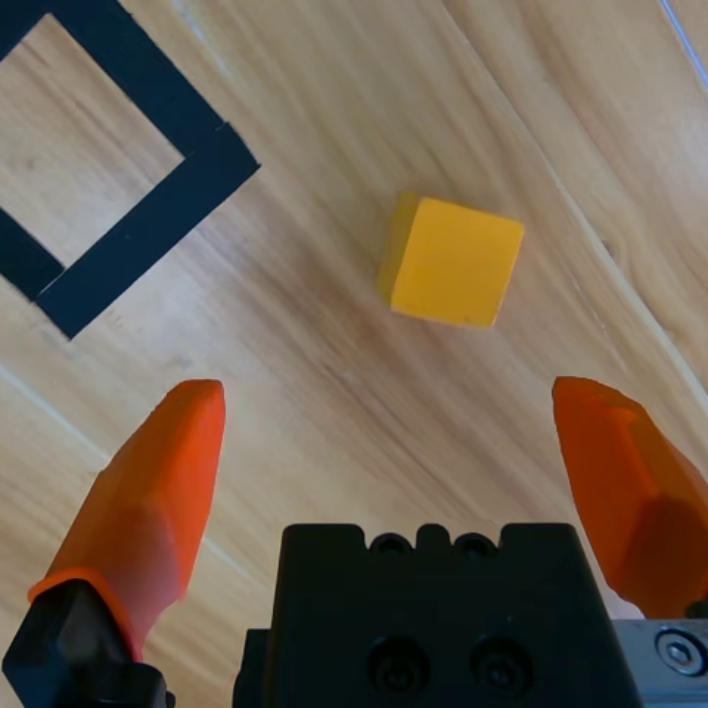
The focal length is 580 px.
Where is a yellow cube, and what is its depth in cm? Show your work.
Pixel: (450, 257)
Opposite edges: (432, 318), (462, 207)
Size in pixels = √((462 - 432)² + (318 - 207)²) = 115 px
Physical size ≈ 3.8 cm
Depth = focal length × physical size / size in pixels = 580 × 3.8 / 115 = 19.2 cm
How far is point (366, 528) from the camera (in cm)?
27.2
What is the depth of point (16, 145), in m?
0.205
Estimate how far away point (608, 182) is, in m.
0.234
